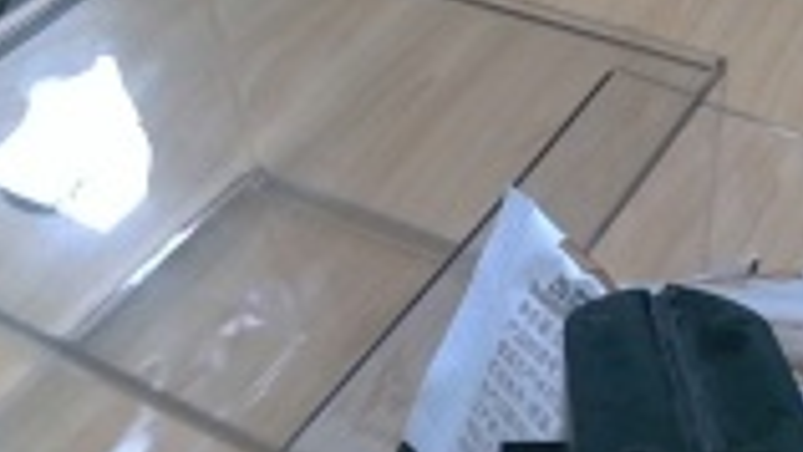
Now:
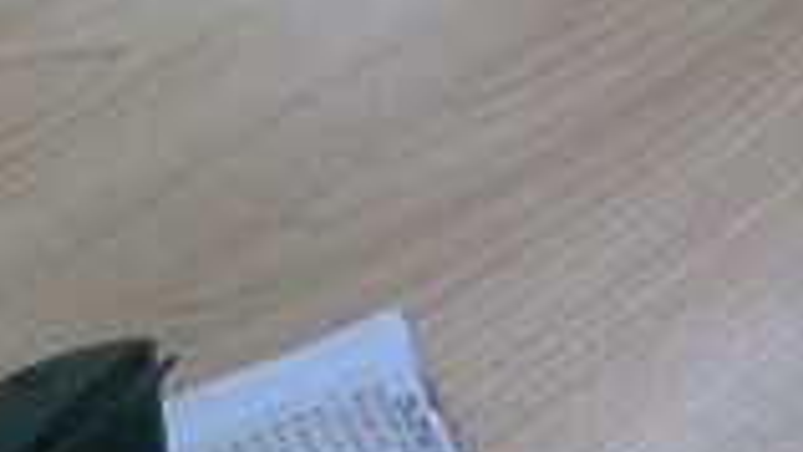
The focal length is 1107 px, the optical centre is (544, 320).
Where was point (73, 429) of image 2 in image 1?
on the gripper
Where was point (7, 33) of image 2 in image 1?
out of view
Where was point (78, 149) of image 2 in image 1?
out of view
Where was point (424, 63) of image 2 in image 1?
out of view
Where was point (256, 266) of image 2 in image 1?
out of view
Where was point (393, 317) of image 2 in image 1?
out of view
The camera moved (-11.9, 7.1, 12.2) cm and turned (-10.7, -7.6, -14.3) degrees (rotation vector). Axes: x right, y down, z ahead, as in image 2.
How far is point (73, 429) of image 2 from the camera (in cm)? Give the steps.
Match in image 1: it moves with the camera, so can't triangulate
Depth by eye ≈ 7.7 cm
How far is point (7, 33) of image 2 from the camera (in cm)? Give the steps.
Match in image 1: out of view, so can't triangulate
Depth by eye ≈ 18.9 cm
